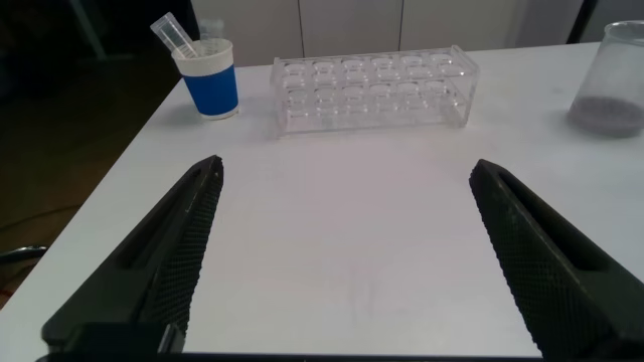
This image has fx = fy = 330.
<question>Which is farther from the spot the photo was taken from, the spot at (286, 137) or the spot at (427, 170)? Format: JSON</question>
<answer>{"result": "spot at (286, 137)"}</answer>
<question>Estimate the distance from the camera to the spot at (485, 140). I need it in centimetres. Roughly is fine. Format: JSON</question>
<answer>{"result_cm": 38}</answer>
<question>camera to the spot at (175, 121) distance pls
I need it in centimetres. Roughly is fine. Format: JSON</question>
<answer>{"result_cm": 47}</answer>
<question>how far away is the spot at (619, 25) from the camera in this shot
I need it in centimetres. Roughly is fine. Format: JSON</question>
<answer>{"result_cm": 35}</answer>
